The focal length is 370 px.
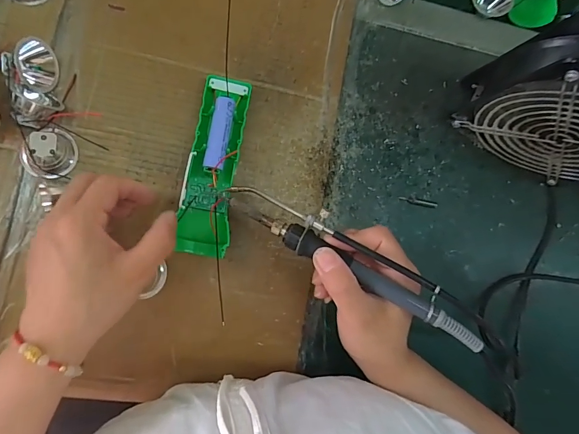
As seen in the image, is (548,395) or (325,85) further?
(548,395)

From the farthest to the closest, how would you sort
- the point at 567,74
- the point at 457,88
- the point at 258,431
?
1. the point at 457,88
2. the point at 567,74
3. the point at 258,431

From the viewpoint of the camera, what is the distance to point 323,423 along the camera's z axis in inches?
9.38

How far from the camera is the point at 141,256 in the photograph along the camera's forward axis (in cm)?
23.5

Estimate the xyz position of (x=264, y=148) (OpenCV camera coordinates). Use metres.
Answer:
(-0.025, -0.066, 0.345)

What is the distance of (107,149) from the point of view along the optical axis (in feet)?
1.020

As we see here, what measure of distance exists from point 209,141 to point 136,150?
71 mm

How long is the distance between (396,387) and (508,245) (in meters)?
0.211

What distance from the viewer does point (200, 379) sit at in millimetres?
328

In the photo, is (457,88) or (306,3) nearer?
(306,3)

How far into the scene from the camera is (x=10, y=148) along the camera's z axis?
0.285 metres

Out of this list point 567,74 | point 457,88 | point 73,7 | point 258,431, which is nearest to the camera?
point 258,431

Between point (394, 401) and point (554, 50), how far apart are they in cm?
28.3

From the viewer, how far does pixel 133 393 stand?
30.9 cm

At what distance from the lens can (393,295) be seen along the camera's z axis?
270 millimetres

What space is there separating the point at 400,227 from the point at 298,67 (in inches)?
7.42

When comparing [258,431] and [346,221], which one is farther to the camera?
[346,221]

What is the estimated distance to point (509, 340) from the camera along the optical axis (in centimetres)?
38.6

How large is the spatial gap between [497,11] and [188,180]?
13.93 inches

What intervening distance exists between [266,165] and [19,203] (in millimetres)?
214

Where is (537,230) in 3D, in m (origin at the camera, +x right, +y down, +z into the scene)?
(0.254, 0.011, 0.406)

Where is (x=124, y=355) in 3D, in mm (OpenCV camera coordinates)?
(-139, 115, 309)

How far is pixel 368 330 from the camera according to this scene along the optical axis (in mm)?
266
